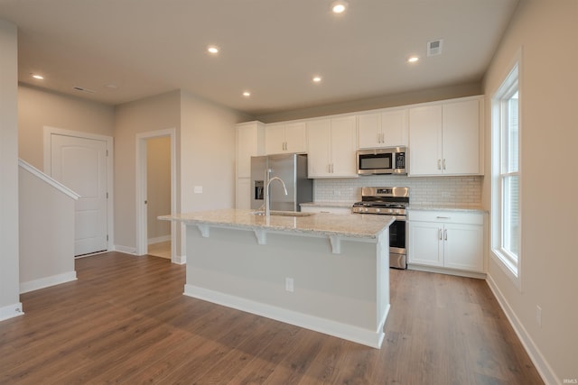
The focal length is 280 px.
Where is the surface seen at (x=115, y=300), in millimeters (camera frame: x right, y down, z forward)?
(-1816, 1132, 2932)

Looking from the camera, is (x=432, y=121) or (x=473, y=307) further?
(x=432, y=121)

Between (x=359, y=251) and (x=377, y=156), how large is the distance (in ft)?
8.53

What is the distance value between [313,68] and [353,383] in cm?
330

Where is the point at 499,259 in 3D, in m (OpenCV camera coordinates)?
(2.14, 0.68, 2.85)

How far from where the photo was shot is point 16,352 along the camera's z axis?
6.62 ft

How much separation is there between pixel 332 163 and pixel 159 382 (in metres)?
3.82

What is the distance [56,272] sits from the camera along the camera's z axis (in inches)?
135

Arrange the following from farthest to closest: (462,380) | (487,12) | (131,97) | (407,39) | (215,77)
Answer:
(131,97) → (215,77) → (407,39) → (487,12) → (462,380)

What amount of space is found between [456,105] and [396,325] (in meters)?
3.09

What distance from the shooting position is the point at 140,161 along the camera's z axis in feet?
15.8

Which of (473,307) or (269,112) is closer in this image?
(473,307)

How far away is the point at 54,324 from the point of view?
2438 millimetres

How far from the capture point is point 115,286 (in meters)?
3.35

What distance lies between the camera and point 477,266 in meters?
3.55

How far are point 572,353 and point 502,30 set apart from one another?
2.71 m

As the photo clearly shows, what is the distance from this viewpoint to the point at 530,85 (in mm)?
1990

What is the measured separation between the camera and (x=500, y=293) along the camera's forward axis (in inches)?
110

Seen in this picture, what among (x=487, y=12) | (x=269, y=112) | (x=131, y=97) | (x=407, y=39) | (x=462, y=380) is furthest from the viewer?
(x=269, y=112)

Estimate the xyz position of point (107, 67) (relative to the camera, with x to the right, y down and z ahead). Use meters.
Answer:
(-2.24, -1.56, 3.48)

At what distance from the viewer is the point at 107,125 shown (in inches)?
200

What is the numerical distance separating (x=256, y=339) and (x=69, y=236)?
2.95 meters

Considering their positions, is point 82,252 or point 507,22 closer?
point 507,22
